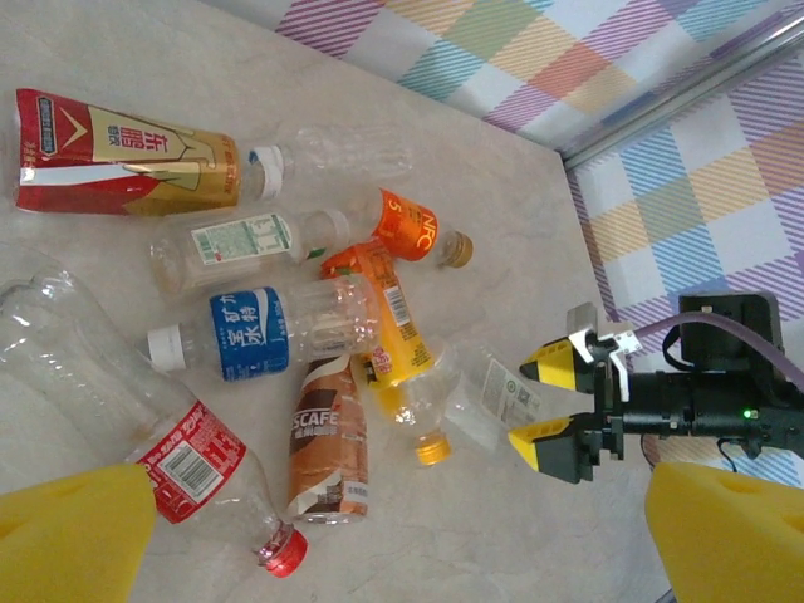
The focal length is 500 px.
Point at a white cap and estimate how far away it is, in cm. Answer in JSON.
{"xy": [166, 351], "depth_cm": 32.9}
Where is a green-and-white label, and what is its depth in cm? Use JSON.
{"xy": [260, 235], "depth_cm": 36.7}
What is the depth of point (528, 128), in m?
0.818
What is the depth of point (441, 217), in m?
0.609
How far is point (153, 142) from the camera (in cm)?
32.7
